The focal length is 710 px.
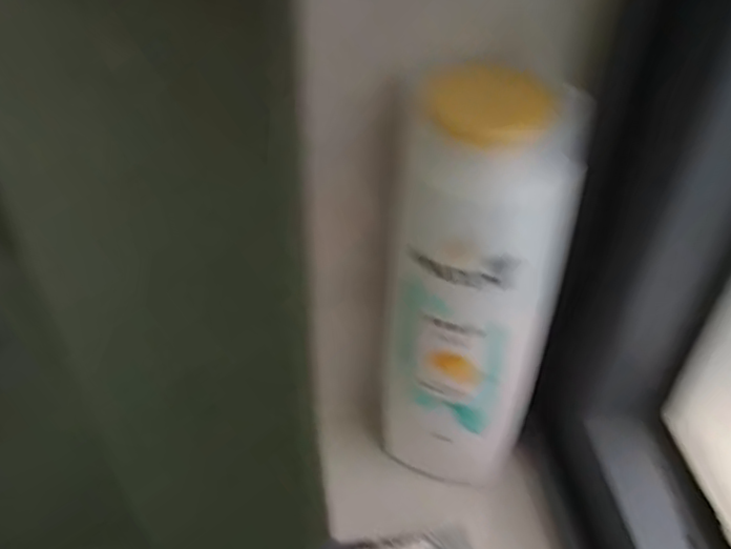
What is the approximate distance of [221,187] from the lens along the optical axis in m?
1.148

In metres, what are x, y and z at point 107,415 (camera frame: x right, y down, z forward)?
(-0.450, 0.247, 1.243)

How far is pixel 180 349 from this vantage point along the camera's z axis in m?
1.269

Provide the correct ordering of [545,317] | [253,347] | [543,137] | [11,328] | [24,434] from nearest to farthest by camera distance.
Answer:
[543,137] < [545,317] < [11,328] < [24,434] < [253,347]

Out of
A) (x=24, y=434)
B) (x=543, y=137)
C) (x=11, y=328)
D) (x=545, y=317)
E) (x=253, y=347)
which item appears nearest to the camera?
(x=543, y=137)

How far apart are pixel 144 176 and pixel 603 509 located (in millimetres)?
864

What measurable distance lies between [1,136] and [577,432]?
70.9 cm

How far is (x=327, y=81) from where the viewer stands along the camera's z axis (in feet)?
0.829

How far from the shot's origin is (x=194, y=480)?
1.364 metres

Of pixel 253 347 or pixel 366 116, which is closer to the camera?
pixel 366 116

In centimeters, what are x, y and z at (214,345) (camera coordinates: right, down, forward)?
(-27.5, 12.9, 129.9)

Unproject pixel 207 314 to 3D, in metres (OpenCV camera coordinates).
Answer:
(-0.281, 0.072, 1.266)

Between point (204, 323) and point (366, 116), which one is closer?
point (366, 116)

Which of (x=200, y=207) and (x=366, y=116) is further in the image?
(x=200, y=207)

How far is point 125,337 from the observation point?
3.910ft

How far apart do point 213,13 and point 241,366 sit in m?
0.663

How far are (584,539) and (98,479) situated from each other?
1.136 metres

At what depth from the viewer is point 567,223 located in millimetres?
266

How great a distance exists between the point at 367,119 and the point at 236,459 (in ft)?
4.014

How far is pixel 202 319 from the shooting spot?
1.266 metres

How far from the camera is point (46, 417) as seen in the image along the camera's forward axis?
1.183 meters

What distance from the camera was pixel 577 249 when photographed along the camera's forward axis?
0.302m

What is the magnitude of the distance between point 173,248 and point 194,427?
377 millimetres
